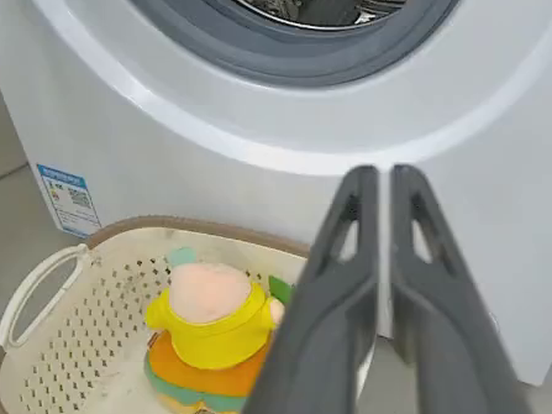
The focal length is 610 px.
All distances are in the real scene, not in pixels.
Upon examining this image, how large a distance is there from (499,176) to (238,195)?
260mm

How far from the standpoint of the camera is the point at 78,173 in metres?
0.707

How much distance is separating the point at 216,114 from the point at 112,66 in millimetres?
108

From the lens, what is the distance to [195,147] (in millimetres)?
589

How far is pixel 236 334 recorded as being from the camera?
0.579 m

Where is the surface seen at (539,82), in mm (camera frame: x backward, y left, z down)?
(-387, -179, -84)

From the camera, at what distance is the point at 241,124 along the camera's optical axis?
1.851 ft

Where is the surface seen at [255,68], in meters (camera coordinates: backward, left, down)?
(-0.518, 0.017, -0.118)

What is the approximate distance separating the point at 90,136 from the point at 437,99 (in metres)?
0.371

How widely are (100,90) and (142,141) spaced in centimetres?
6.2

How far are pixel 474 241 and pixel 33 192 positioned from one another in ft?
2.174

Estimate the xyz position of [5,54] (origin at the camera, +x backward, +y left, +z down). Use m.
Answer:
(-0.630, 0.264, -0.151)

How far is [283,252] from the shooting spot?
0.600 meters

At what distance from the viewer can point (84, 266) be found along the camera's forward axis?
61.8 cm

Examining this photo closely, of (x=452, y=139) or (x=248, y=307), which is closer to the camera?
(x=452, y=139)

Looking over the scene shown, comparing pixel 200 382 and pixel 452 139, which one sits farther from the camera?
pixel 200 382

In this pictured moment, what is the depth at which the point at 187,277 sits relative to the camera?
0.582 metres

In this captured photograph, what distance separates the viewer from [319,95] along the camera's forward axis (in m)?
0.505

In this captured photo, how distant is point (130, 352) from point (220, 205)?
0.631 feet

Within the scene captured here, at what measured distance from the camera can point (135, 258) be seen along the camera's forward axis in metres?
0.656
